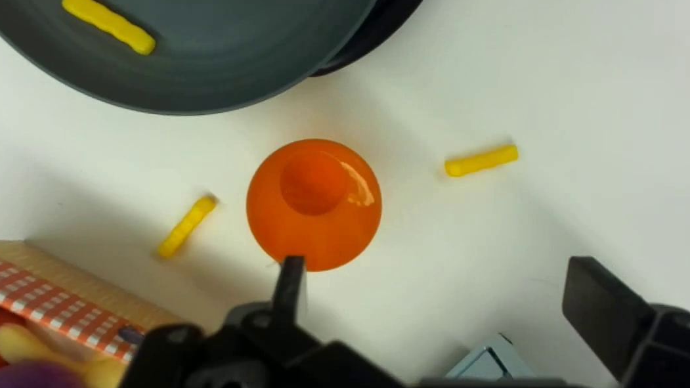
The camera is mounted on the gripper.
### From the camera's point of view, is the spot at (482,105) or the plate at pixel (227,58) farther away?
the spot at (482,105)

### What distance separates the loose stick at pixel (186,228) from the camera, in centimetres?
33.8 centimeters

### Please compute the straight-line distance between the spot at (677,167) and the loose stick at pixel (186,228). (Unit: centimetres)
36.7 centimeters

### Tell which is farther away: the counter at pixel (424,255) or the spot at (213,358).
the counter at pixel (424,255)

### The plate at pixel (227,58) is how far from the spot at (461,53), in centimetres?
15.8 centimeters

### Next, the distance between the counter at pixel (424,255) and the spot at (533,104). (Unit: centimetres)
13.5 centimeters

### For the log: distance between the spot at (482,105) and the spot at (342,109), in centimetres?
10.0 centimeters

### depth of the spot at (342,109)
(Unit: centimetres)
34.0 centimeters

